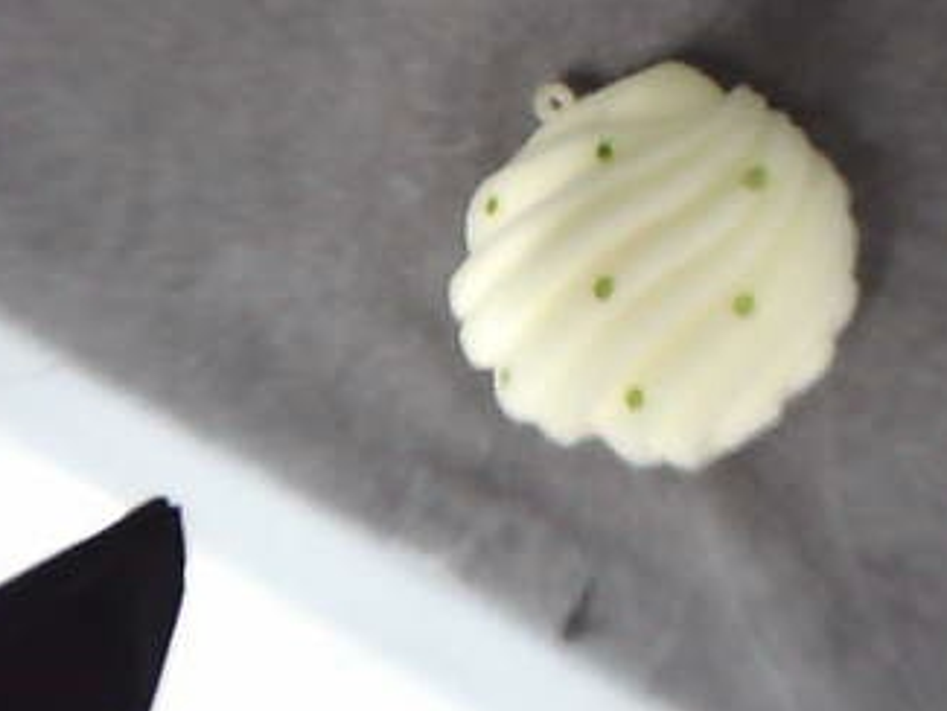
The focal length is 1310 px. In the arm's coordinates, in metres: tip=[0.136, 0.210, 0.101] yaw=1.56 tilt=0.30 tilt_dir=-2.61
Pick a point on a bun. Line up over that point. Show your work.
Bun: at (659, 257)
Spot straight below the gripper: (704, 403)
Gap right in the image ~ -0.006 m
Gap up in the image ~ 0.019 m
Image right, in the arm's axes = (cos(yaw), sin(yaw)) = (cos(1.56), sin(1.56)) = (0.011, 1.000)
Image up, in the arm's axes = (-sin(yaw), cos(yaw)) = (-1.000, 0.011)
Move = gap right * image right + gap up * image up = -0.006 * (0.011, 1.000) + 0.019 * (-1.000, 0.011) = (-0.019, -0.006) m
Target = tip + move = (0.136, 0.210) + (-0.019, -0.006) = (0.117, 0.204) m
Length of the move = sqrt((-0.019)**2 + (-0.006)**2) = 0.01992 m
Already lined up (within 0.02 m)? 0.01992 < 0.02, so yes
